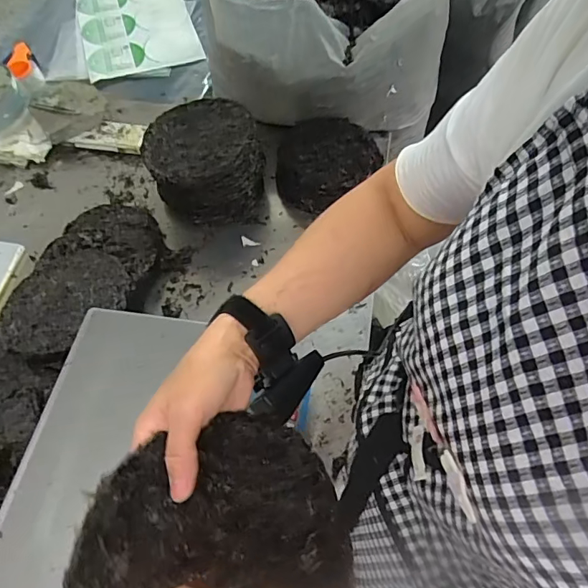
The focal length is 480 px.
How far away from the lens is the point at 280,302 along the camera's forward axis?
38.4cm

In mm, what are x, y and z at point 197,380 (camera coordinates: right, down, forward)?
(-65, 58, 326)

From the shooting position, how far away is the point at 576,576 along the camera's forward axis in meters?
0.21

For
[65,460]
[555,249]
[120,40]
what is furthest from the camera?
[120,40]

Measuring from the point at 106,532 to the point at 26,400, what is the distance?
459 mm

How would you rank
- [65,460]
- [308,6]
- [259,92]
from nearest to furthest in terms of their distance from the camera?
[65,460] → [308,6] → [259,92]

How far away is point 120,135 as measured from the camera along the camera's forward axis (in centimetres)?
111.2

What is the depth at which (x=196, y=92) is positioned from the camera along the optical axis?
4.662 feet

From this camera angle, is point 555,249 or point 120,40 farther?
point 120,40

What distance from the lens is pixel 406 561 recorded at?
41.6 cm

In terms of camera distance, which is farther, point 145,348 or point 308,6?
point 308,6

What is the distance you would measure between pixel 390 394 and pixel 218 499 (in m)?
0.20

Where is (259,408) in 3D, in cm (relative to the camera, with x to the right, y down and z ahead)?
(-2.8, 9.3, 39.1)

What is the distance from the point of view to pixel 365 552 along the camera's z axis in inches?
19.16

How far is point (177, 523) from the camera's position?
1.043 feet

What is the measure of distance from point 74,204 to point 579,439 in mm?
1058

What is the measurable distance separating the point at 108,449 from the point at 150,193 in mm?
624

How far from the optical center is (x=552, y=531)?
0.21 meters

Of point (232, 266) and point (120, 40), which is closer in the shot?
point (232, 266)

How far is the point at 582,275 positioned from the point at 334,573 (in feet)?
0.91

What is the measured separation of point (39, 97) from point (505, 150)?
1.21m

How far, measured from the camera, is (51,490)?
1.741 feet

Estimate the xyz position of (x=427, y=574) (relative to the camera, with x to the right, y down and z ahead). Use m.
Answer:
(0.110, 0.232, 0.396)
